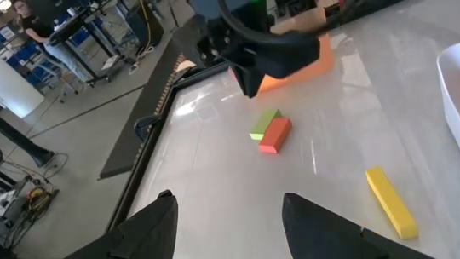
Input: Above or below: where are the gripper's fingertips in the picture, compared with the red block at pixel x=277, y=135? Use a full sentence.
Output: The gripper's fingertips appear below the red block at pixel x=277, y=135 in the picture.
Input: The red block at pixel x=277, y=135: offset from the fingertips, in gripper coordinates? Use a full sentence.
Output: The gripper should go 9.8 cm to the right, 6.1 cm down and 31.4 cm forward.
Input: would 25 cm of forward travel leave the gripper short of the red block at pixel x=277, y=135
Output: yes
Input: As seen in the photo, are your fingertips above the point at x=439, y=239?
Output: Yes.
